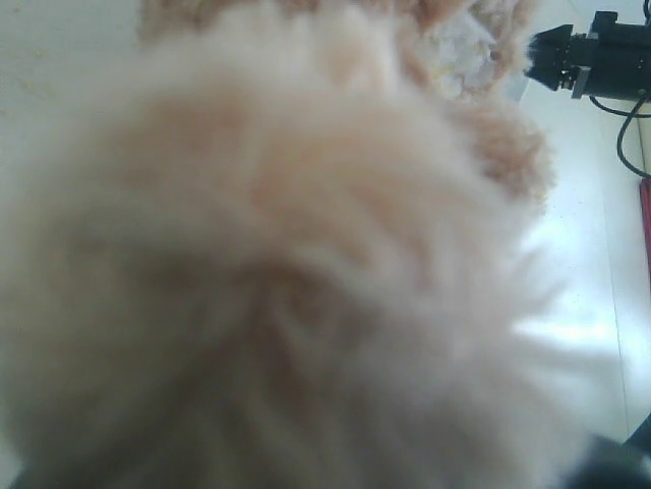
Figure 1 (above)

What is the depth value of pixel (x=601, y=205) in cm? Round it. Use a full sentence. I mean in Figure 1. The depth of pixel (x=601, y=205) is 82 centimetres.
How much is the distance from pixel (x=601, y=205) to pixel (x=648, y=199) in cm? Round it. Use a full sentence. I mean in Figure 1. The vector from pixel (x=601, y=205) to pixel (x=648, y=199) has a length of 38 centimetres.
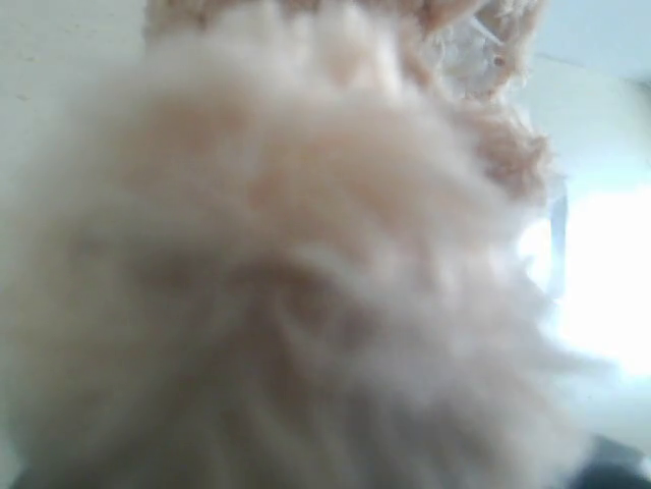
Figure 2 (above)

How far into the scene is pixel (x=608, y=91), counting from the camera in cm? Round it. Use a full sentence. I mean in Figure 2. By my estimate, pixel (x=608, y=91) is 88 centimetres from the camera.
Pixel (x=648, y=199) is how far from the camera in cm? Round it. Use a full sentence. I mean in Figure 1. The camera sees pixel (x=648, y=199) at a depth of 111 centimetres.
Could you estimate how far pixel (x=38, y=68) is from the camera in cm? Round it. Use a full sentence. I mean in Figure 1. Relative to the camera, pixel (x=38, y=68) sits at a depth of 20 centimetres.
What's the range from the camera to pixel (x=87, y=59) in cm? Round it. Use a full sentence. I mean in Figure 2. Pixel (x=87, y=59) appears at a camera distance of 29 centimetres.
